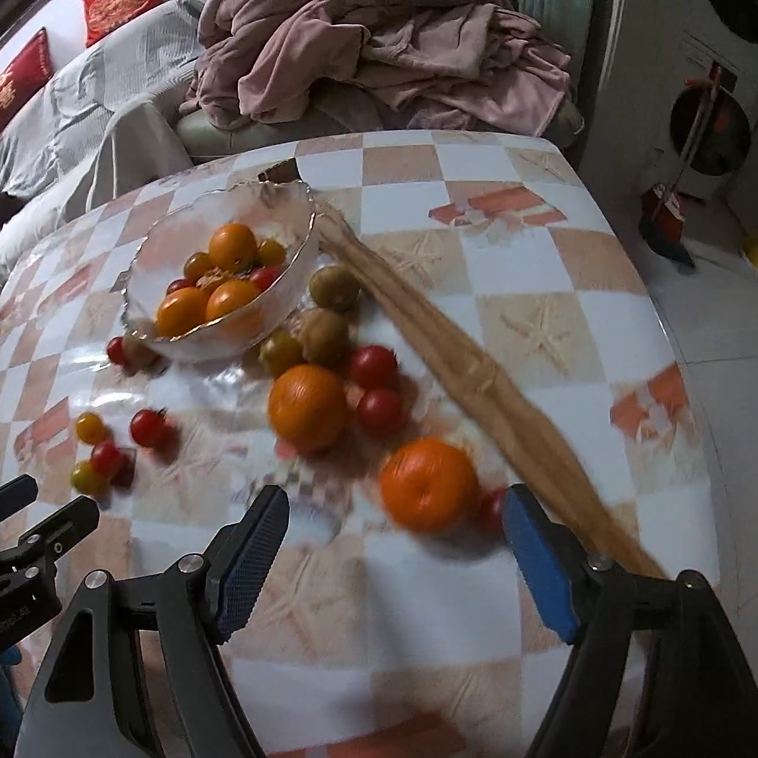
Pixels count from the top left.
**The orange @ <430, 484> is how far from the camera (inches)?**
Roughly 4.9 in

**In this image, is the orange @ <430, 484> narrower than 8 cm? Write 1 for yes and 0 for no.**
1

